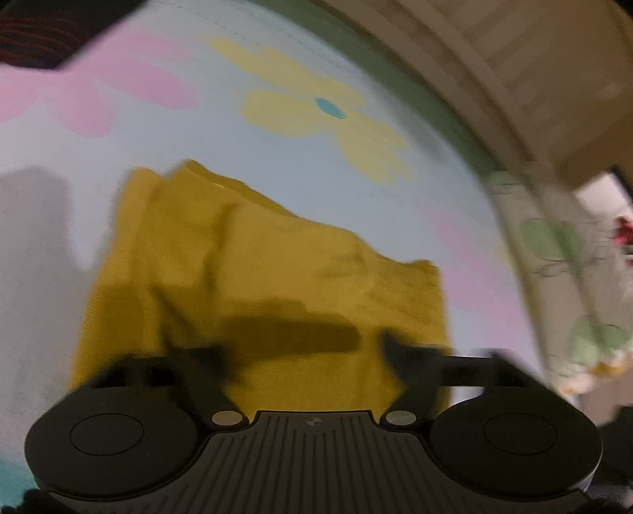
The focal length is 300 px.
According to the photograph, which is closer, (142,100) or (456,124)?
(142,100)

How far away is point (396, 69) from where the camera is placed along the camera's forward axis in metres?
0.706

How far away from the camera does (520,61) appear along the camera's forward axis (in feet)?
2.040

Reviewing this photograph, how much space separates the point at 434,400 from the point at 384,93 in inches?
24.36

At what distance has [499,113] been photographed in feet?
2.579

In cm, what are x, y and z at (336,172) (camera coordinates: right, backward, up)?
(2.1, -28.2, 9.2)

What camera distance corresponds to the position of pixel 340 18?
625 millimetres

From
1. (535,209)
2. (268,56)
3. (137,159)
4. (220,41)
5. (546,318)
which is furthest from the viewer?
(535,209)

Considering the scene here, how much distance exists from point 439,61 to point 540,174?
462 mm

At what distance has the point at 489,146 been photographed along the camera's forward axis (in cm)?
89.2

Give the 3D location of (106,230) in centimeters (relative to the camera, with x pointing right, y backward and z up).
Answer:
(-11.3, -13.0, 1.9)

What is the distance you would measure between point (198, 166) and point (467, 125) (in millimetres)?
997

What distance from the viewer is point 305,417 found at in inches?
2.50

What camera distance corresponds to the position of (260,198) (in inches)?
8.17

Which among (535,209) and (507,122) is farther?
(507,122)

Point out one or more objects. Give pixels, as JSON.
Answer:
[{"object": "small mustard-yellow knit garment", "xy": [257, 276]}]

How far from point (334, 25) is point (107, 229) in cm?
79.2

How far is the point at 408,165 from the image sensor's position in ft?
1.325
